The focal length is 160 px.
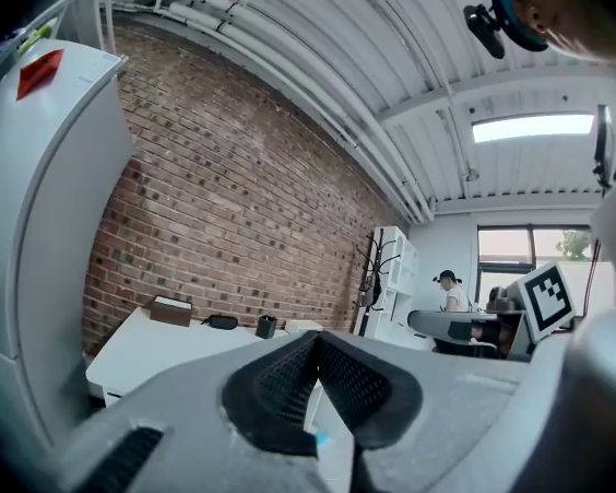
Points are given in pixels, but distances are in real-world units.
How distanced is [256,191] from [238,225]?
25.6 cm

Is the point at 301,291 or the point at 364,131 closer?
the point at 301,291

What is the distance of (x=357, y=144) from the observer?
1.50 m

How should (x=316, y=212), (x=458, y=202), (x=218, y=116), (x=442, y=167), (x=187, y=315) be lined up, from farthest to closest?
1. (x=458, y=202)
2. (x=442, y=167)
3. (x=316, y=212)
4. (x=218, y=116)
5. (x=187, y=315)

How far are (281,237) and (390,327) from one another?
1573 mm

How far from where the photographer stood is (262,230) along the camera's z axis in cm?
107.4

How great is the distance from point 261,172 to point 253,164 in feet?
0.24

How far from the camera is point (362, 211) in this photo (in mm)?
1786

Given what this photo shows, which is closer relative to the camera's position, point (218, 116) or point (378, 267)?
point (218, 116)

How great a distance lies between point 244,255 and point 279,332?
0.57m

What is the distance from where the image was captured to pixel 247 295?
1004mm

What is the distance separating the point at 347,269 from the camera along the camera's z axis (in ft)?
5.32

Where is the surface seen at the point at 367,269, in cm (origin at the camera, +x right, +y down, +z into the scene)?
(69.8, 26.9, 184.8)

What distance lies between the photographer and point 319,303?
1382mm

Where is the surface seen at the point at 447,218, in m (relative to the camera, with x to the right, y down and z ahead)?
(2.361, -0.503, 2.264)

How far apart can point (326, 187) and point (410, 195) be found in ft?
4.69

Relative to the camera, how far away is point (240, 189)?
3.217 feet

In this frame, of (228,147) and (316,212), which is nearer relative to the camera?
(228,147)

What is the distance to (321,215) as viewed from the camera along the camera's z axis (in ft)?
4.59

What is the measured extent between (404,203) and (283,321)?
2.32 m

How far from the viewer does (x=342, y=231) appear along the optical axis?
5.148 ft

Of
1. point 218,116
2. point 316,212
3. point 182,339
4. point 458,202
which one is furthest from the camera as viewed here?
point 458,202

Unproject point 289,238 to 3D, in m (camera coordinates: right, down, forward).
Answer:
(-0.132, -0.057, 1.205)
